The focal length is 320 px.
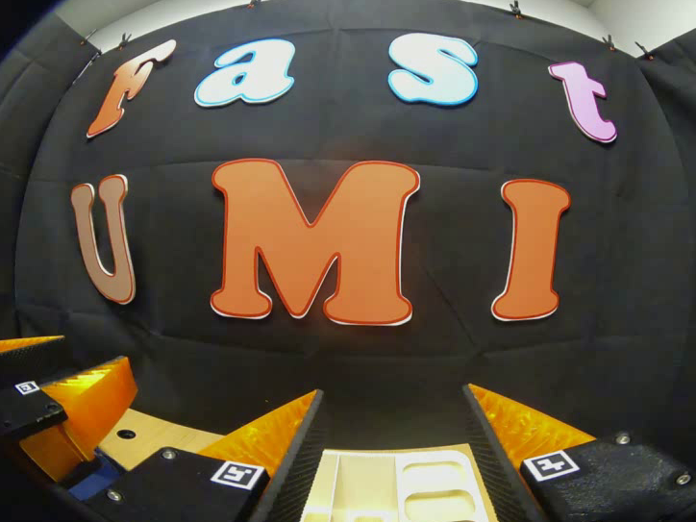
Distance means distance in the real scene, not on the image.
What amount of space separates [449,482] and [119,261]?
2.335ft

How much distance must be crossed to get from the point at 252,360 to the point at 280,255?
0.24 metres

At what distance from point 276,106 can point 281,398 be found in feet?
2.17

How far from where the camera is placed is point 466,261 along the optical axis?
1.725ft

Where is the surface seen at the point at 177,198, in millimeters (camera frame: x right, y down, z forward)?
(-336, -135, 530)

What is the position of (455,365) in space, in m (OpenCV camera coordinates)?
(0.202, 0.231, 0.543)

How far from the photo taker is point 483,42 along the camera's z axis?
1.771 feet

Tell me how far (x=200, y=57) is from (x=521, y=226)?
2.811 ft

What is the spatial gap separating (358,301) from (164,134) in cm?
57.0

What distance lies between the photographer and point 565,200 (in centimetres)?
52.1

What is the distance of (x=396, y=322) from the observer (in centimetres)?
52.8

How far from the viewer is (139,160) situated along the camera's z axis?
524mm

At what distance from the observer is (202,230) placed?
533 millimetres

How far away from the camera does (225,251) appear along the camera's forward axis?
52.8 cm

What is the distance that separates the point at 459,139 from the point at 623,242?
49.9 cm

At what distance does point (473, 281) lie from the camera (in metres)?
0.53

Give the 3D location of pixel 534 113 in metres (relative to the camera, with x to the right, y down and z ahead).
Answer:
(0.406, -0.379, 0.530)

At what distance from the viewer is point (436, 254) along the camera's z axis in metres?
0.53
